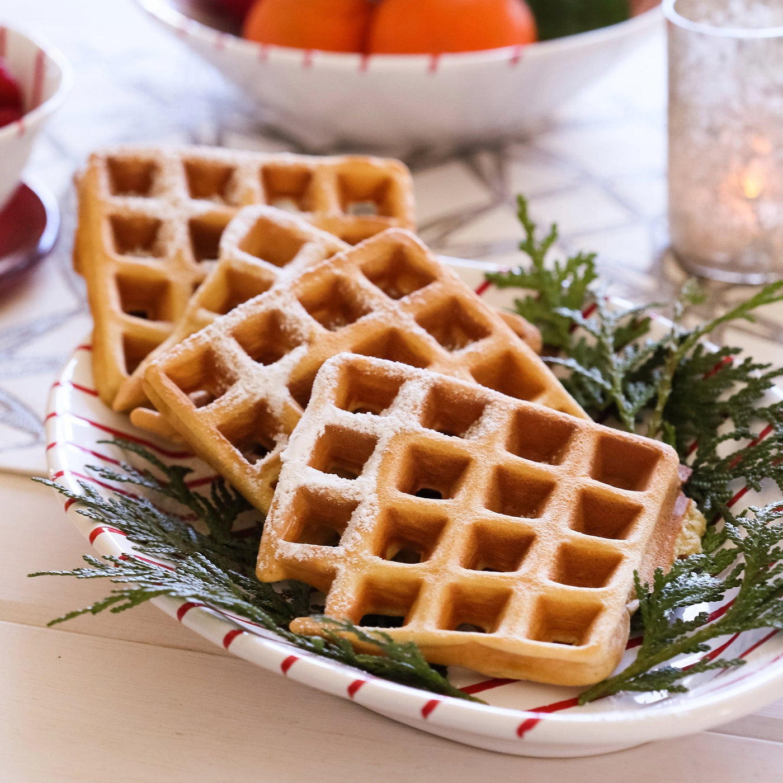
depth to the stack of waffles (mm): 447
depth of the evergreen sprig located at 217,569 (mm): 401
